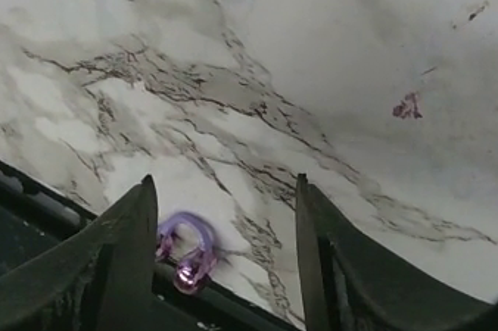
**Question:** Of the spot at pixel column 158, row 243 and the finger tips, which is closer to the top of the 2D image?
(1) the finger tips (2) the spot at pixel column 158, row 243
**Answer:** (1)

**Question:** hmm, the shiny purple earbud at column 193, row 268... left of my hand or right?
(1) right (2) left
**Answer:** (2)

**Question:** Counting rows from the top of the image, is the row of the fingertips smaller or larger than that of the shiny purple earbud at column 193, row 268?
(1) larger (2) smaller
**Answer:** (2)

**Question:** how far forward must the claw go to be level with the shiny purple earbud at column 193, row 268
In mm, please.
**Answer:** 17 millimetres

